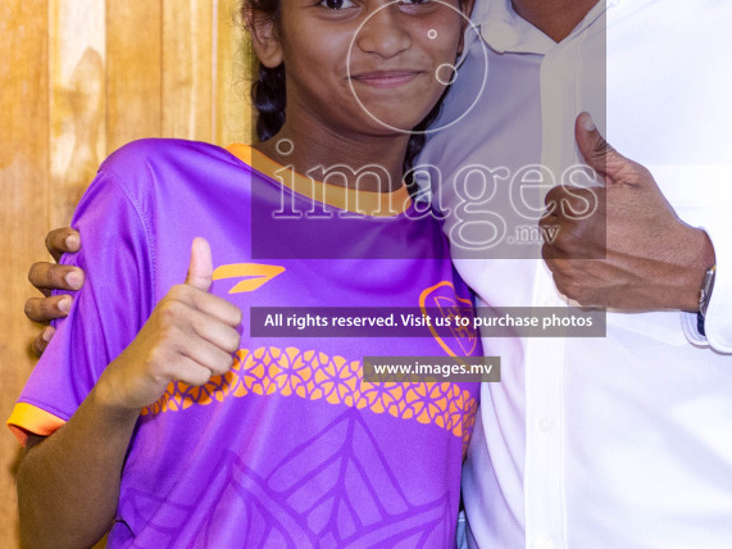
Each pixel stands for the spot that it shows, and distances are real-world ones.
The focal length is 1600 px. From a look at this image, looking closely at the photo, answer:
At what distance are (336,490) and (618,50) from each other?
0.49m

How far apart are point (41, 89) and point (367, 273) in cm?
67

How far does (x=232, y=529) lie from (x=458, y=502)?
0.74 feet

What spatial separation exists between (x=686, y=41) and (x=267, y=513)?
0.59 meters

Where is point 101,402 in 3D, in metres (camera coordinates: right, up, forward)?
(-0.23, -0.11, 1.40)

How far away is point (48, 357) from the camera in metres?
1.53

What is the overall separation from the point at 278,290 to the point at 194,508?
0.72 ft

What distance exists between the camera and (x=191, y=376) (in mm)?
1342

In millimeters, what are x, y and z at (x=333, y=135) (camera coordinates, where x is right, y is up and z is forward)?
(-32, 140, 1603)

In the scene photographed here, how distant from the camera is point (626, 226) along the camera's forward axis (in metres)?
1.36

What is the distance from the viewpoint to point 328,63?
155cm

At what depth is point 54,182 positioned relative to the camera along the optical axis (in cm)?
204

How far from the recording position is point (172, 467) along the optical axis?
1.54 metres

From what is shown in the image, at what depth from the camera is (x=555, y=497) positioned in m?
1.49

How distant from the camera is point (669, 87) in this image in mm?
1490

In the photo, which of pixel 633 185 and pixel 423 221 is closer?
pixel 633 185

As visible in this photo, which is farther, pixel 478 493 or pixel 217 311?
pixel 478 493

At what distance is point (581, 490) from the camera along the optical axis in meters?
1.49

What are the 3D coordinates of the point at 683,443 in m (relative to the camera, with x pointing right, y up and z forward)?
(0.29, -0.15, 1.47)

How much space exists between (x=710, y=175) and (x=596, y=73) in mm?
153
